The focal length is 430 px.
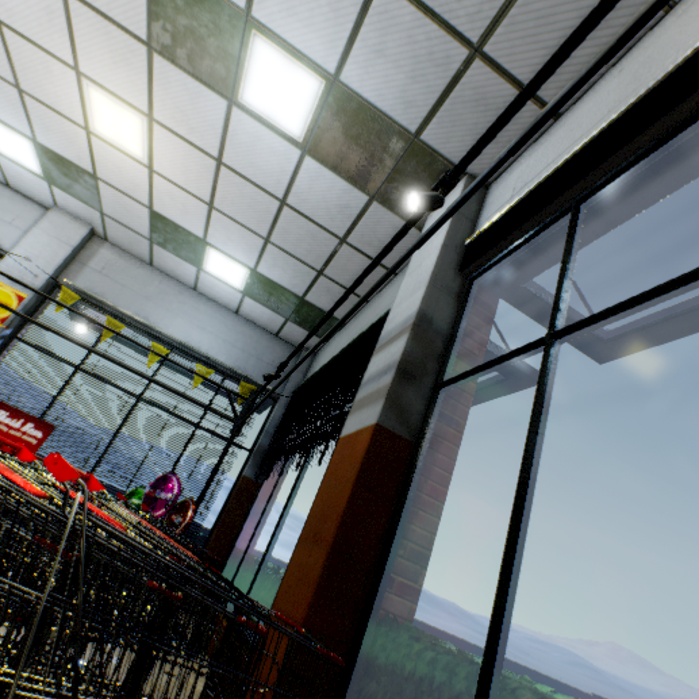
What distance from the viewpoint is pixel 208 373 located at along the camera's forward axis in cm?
775

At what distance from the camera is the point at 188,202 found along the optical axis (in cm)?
628

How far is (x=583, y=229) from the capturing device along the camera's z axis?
10.2 ft

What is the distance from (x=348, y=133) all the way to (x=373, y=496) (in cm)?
355

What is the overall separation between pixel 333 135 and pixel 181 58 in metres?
1.67

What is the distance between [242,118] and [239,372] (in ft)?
14.8

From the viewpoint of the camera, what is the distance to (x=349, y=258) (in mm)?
6046

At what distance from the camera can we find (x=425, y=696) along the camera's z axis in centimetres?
197

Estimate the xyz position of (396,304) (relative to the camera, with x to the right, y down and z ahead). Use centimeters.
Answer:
(45, -42, 421)

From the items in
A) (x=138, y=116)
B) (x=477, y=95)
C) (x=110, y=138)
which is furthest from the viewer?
(x=110, y=138)

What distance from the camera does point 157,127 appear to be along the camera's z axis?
5328 mm

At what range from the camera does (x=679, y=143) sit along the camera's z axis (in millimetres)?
2484

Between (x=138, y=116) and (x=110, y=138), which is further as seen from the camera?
(x=110, y=138)

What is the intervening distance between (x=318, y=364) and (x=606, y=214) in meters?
5.60

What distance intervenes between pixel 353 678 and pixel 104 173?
7.02 meters

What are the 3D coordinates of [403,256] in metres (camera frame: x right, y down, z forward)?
(0.31, -0.52, 2.51)

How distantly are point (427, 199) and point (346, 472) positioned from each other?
187 cm

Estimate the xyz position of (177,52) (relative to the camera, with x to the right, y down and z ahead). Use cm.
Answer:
(-170, -293, 442)

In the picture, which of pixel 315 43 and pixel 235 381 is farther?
pixel 235 381

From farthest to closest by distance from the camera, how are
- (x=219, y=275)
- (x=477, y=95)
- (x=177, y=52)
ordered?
(x=219, y=275) → (x=177, y=52) → (x=477, y=95)

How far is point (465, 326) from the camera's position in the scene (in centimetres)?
370

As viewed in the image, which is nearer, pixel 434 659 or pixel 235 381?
pixel 434 659

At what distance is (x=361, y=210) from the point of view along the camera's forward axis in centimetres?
525
